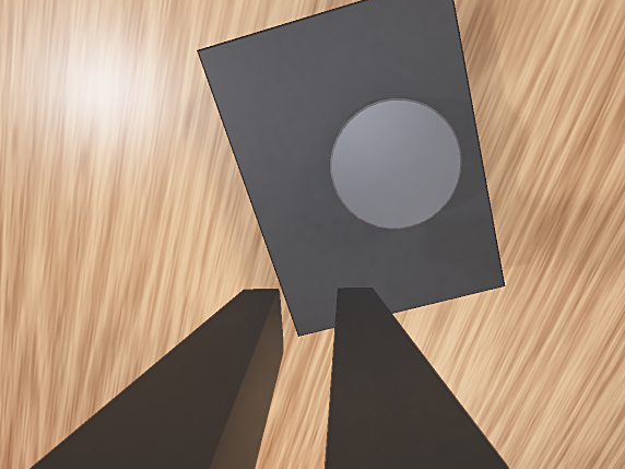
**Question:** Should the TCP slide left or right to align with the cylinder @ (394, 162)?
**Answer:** Right

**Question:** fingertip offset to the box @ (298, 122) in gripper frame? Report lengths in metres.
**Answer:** Left by 0.010 metres / up by 0.038 metres / forward by 0.071 metres

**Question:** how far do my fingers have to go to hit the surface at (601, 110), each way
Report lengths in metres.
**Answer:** Right by 0.117 metres / up by 0.040 metres / forward by 0.104 metres

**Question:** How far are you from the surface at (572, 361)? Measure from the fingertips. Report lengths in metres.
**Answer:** 0.183 metres

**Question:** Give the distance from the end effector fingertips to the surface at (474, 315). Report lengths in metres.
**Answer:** 0.139 metres

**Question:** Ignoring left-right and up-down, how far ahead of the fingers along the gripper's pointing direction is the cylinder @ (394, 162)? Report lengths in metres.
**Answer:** 0.043 metres

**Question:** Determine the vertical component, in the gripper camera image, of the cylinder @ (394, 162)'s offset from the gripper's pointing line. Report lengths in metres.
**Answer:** Up by 0.028 metres

